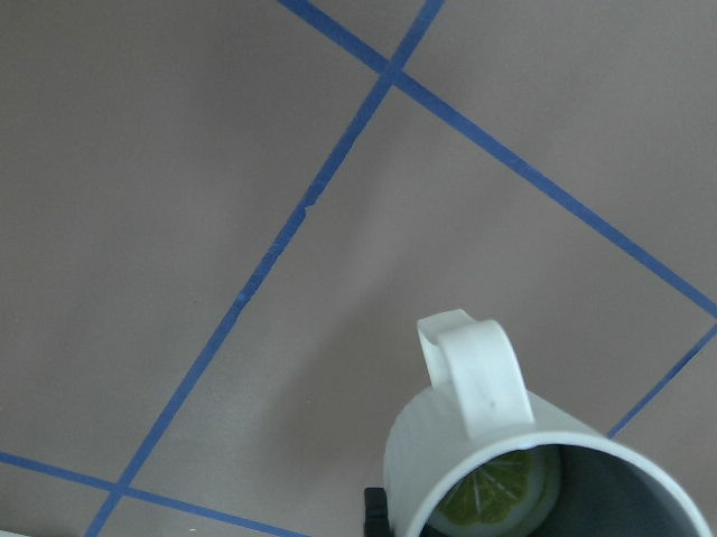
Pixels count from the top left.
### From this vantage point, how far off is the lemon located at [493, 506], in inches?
7.8

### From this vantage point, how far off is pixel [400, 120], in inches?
13.3

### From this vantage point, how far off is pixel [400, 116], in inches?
13.3

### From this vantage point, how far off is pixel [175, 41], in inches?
11.6

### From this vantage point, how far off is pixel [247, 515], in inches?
18.7

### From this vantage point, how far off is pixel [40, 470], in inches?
16.1

